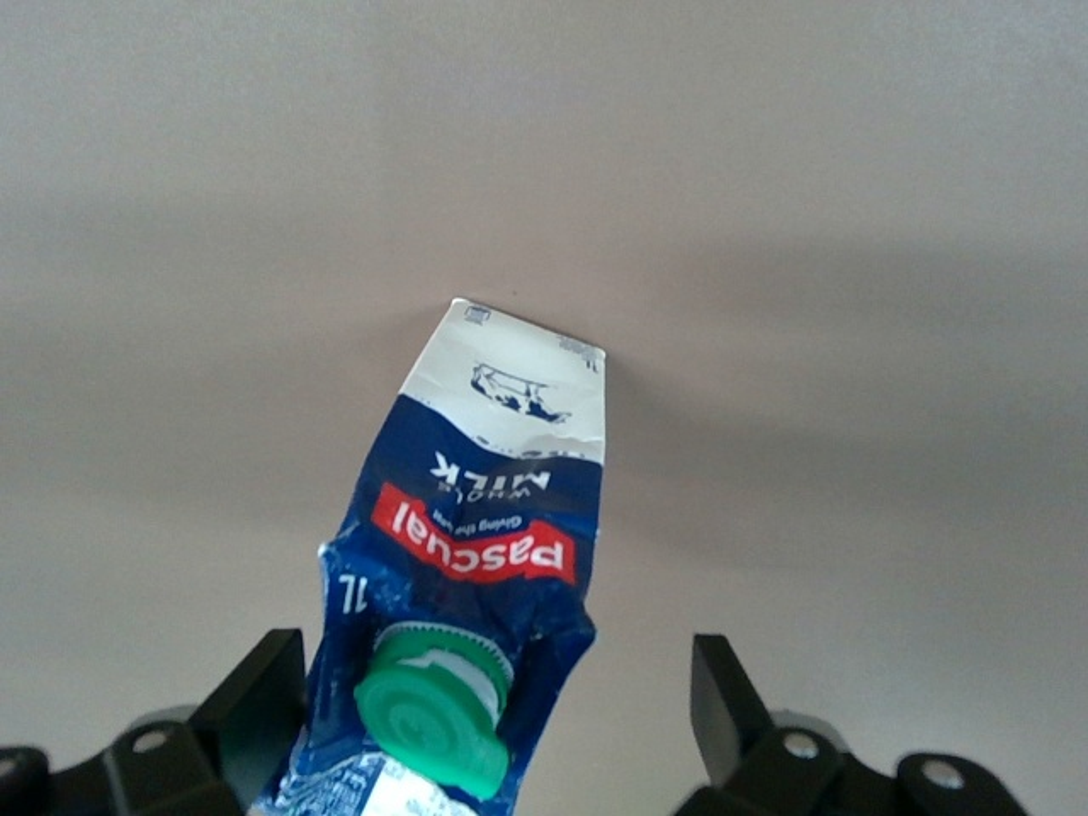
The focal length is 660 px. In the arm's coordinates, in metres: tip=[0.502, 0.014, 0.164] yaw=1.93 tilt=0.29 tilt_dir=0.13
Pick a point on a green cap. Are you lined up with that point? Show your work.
Green cap: at (434, 716)
Where the gripper would land: (504, 650)
Gap right in the picture ≈ -0.009 m
Gap up in the picture ≈ 0.012 m, ignoring height (the point only appears below the landing spot because of the viewpoint)
Picture right, in the arm's axes = (cos(yaw), sin(yaw)) = (cos(1.93), sin(1.93)) = (-0.352, 0.936)
Picture up, in the arm's axes = (-sin(yaw), cos(yaw)) = (-0.936, -0.352)
Move = gap right × picture right + gap up × picture up = -0.009 × (-0.352, 0.936) + 0.012 × (-0.936, -0.352) = (-0.008, -0.013) m
New position = tip + move = (0.502, 0.014) + (-0.008, -0.013) = (0.494, 0.001) m
Length of the move = √((-0.008)² + (-0.013)²) = 0.015 m
Lined up (within 0.02 m)? 0.015 < 0.02, so yes
